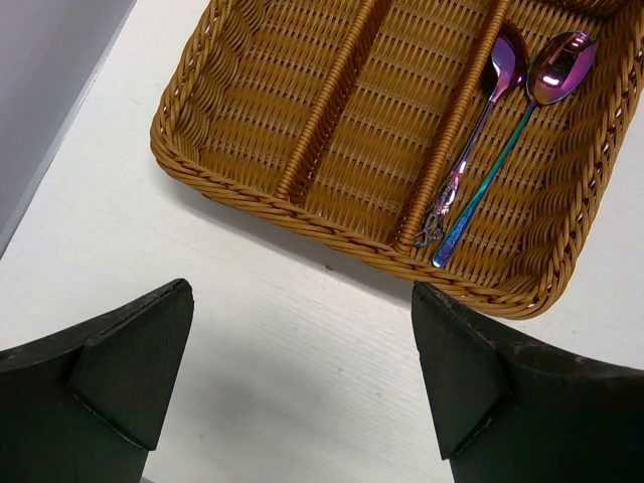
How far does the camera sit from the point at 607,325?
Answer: 30.3 centimetres
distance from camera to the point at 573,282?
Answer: 30.8 centimetres
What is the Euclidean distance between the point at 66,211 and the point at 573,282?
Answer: 41.4 centimetres
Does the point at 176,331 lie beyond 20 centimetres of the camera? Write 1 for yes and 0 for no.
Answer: 0
